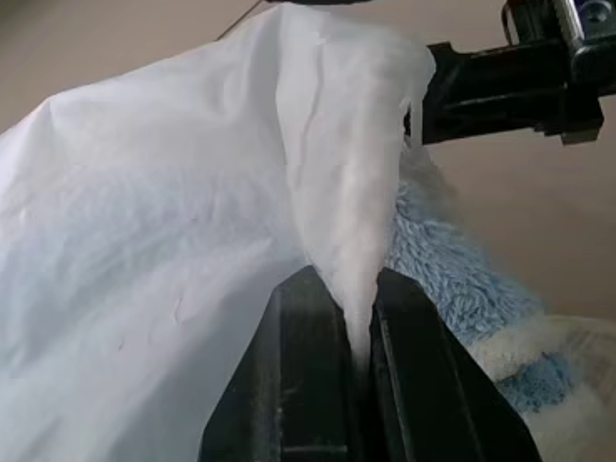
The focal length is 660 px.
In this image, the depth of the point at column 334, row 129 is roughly 11 cm.
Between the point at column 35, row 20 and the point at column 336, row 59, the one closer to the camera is the point at column 336, row 59.
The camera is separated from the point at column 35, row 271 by 11 cm.
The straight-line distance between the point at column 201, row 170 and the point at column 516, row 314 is 6 cm.
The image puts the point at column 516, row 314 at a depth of 11 cm.
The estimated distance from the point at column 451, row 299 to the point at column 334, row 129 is 3 cm.
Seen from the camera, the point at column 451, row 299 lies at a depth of 11 cm.
